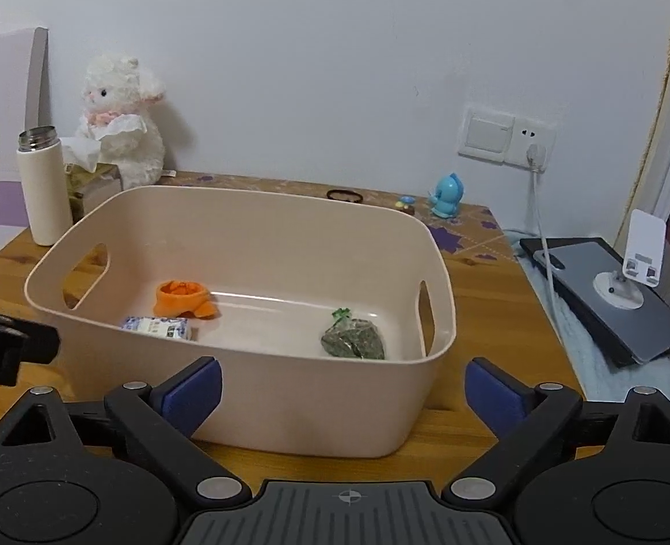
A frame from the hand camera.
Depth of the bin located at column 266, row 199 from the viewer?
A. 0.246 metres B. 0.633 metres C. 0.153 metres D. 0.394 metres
D. 0.394 metres
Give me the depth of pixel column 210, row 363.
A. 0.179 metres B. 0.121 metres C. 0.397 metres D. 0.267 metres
B. 0.121 metres
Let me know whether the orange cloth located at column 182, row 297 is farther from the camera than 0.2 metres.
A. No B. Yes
B. Yes
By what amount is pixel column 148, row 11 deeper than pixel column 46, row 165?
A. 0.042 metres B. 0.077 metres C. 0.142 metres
C. 0.142 metres
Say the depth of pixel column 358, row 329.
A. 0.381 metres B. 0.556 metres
A. 0.381 metres
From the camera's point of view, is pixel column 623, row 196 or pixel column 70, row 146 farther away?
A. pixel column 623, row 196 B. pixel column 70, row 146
A. pixel column 623, row 196
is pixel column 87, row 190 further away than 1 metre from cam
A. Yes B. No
B. No
